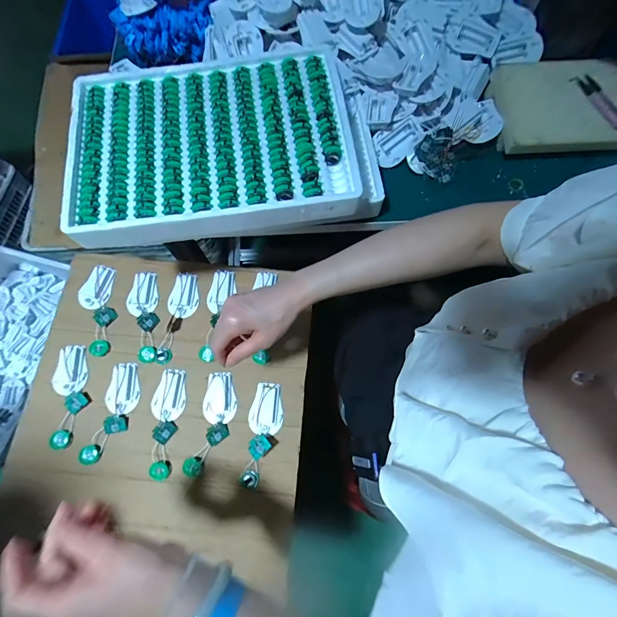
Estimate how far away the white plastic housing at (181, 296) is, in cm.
60.7
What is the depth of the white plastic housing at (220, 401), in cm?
55.4
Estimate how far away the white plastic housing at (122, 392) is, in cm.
56.0
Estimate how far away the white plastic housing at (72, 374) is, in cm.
56.8
